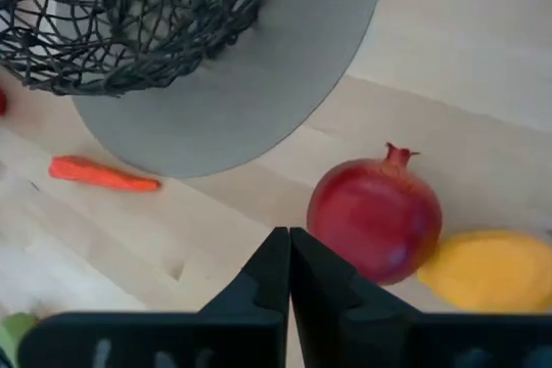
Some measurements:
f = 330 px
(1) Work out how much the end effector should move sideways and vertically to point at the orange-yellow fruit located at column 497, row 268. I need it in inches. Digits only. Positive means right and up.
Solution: [+4.9, -2.2]
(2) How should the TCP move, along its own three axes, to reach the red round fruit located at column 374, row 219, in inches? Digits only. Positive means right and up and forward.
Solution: [+2.2, -1.3, +3.1]
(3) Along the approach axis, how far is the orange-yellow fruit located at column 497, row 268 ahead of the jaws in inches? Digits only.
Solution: 2.3
